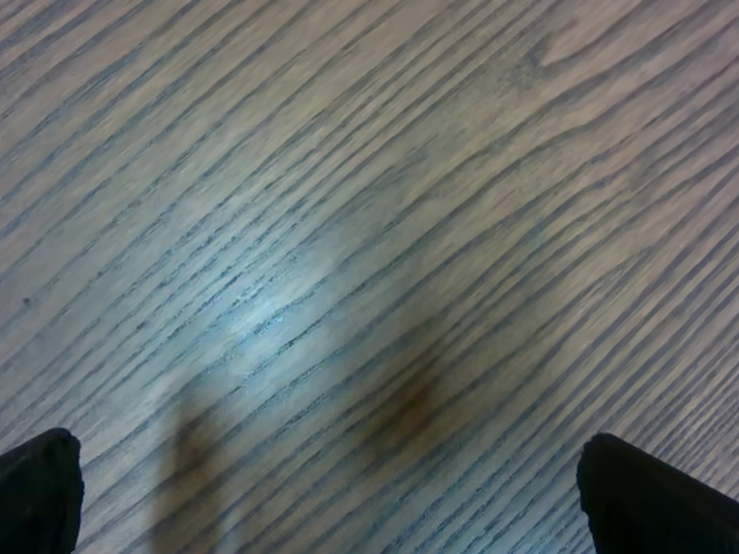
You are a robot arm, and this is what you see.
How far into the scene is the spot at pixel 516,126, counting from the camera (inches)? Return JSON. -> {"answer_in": 6.4}
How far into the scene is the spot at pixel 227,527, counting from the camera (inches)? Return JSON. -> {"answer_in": 5.6}
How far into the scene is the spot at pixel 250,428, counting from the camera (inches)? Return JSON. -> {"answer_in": 5.7}
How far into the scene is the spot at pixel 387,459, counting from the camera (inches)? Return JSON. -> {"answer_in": 5.8}
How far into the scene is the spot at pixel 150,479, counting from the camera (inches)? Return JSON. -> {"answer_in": 5.6}
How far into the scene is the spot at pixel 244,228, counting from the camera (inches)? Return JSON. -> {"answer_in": 6.0}
